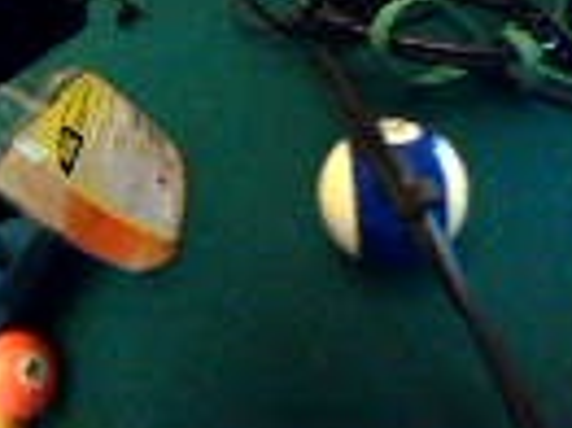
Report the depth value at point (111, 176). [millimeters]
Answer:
about 149 mm
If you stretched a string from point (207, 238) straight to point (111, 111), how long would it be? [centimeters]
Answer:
about 8.7 cm
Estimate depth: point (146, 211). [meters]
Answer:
about 0.167 m
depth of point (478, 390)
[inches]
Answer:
about 4.5 in
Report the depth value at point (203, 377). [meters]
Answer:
about 0.155 m
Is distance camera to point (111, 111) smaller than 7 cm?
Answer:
no
